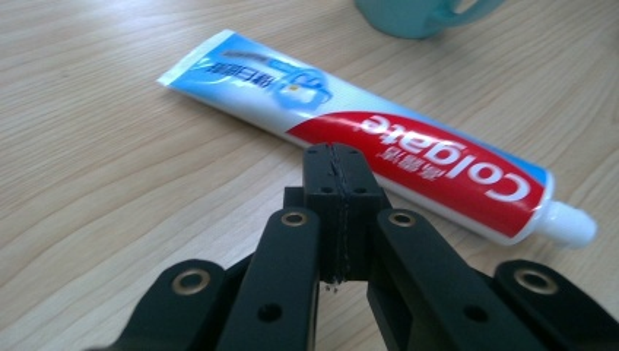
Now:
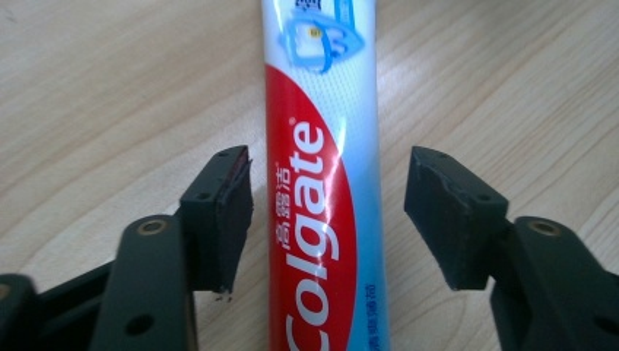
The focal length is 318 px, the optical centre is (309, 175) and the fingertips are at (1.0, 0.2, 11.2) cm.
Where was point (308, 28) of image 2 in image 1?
[288, 89]
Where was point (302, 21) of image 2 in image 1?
[279, 89]
